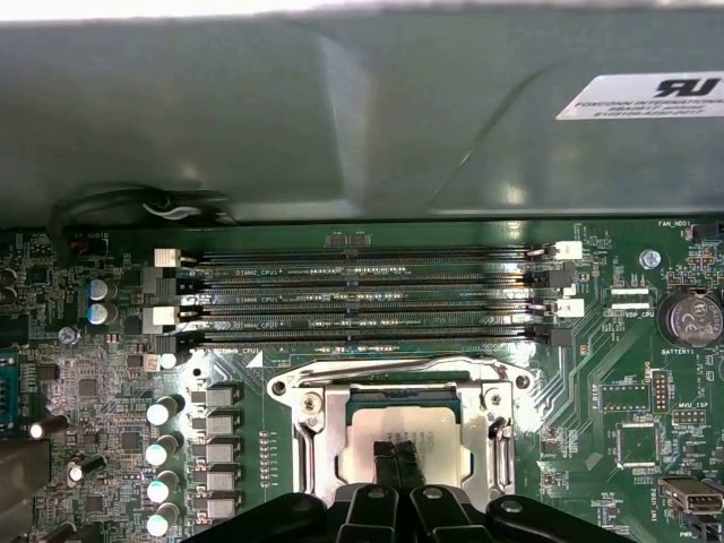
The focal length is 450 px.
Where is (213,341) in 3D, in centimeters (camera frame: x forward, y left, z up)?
(17.2, 5.7, -2.4)

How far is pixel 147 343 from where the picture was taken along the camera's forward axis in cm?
17.4

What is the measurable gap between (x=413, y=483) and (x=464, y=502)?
0.020 metres

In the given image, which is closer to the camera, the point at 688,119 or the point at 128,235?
the point at 688,119

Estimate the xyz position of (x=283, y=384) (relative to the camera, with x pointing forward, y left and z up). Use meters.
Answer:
(0.173, 0.030, -0.041)

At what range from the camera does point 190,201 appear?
15.2 cm

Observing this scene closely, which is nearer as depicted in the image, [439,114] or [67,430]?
[439,114]

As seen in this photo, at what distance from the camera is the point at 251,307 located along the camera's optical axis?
173 mm

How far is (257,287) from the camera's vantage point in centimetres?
17.3

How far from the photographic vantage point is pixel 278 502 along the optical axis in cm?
10.3

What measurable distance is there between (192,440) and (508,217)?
5.86 inches

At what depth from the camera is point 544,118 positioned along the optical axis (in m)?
0.077

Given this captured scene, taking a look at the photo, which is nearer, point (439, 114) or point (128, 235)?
point (439, 114)

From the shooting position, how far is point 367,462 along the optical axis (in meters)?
0.165

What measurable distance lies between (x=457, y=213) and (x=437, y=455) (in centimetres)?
9.0

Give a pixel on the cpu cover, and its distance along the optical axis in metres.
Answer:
[317, 428], 0.170 metres

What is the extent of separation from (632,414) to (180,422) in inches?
6.96

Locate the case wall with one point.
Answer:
[341,126]

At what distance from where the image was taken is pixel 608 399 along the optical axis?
174 millimetres

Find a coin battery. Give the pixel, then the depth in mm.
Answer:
[689, 318], 169 mm
